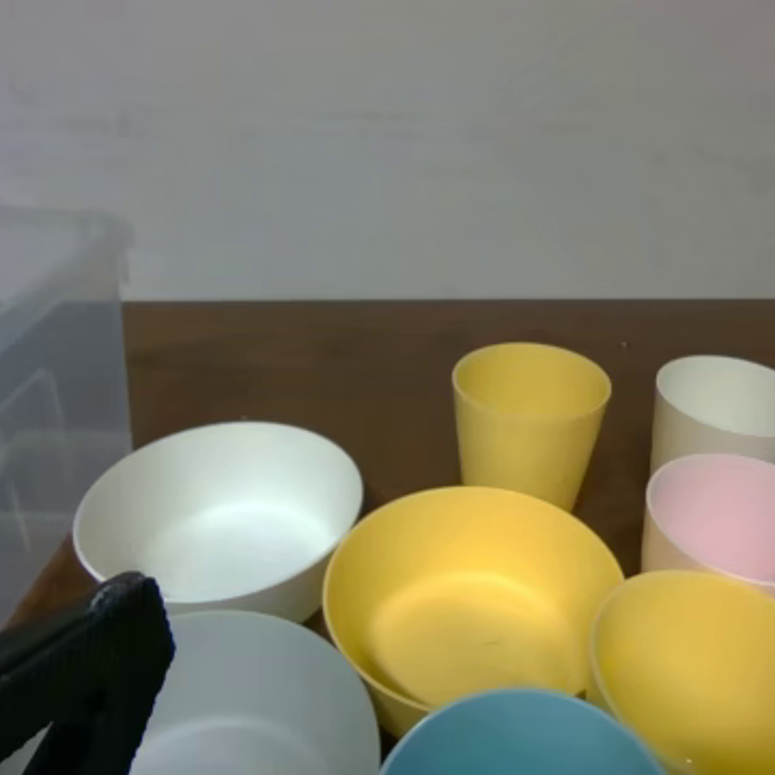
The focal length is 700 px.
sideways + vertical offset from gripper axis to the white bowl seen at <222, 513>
Left: 13.9 centimetres, then down: 13.6 centimetres
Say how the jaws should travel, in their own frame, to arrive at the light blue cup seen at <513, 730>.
Right: 0.6 centimetres, then down: 9.7 centimetres, then forward: 6.4 centimetres
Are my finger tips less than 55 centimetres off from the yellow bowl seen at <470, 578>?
Yes
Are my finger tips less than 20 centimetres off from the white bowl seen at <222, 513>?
No
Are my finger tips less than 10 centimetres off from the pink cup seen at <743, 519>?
No
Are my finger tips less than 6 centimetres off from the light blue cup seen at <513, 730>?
No
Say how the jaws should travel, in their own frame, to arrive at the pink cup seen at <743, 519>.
Right: 11.0 centimetres, then down: 11.0 centimetres, then forward: 18.4 centimetres
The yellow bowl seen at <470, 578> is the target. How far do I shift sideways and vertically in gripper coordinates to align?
Left: 1.1 centimetres, then down: 15.1 centimetres
